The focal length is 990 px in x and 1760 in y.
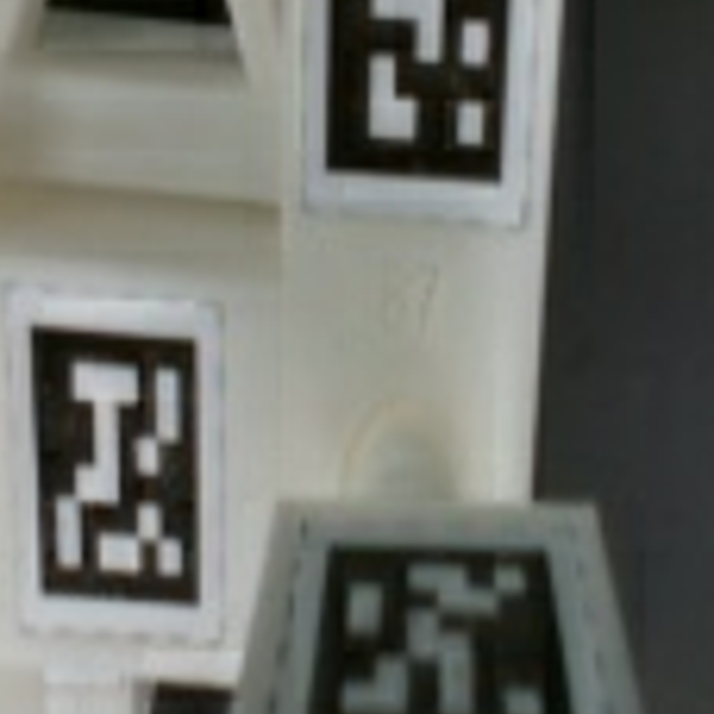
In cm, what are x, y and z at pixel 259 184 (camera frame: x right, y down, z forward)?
(-1.1, -1.1, 11.5)

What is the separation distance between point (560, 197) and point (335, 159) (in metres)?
0.113

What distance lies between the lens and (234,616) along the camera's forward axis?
11.7 centimetres

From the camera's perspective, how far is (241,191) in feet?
0.377

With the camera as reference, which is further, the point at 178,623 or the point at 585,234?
the point at 585,234

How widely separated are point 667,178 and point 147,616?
0.445 ft

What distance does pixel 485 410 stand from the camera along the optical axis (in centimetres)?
11.3

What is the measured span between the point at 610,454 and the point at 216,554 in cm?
12.9

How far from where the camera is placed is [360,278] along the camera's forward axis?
0.111 m

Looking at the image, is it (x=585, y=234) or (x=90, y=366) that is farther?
(x=585, y=234)

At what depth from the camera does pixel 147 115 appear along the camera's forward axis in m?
0.112

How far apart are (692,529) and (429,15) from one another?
0.143 meters

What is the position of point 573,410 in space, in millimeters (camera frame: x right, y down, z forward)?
(48, 7, 220)

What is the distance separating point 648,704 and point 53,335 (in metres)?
0.167

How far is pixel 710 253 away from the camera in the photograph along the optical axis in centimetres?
21.3

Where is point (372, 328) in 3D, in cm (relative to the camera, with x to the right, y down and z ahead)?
(0.2, -0.2, 11.2)

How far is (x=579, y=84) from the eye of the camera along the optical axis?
207 mm

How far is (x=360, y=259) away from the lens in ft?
0.363

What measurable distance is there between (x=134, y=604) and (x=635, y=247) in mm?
133

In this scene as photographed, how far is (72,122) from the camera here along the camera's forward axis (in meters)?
0.112
